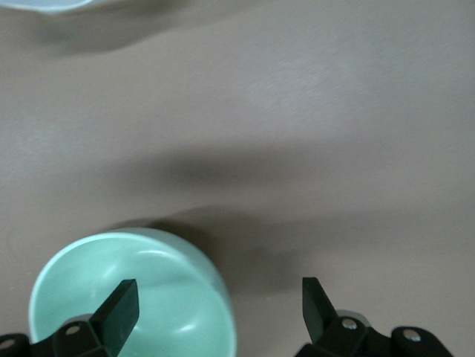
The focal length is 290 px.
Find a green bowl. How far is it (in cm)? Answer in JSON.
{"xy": [185, 320], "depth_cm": 21.6}
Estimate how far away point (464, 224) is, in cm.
19.6
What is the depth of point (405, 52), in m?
0.180
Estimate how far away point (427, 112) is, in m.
0.185
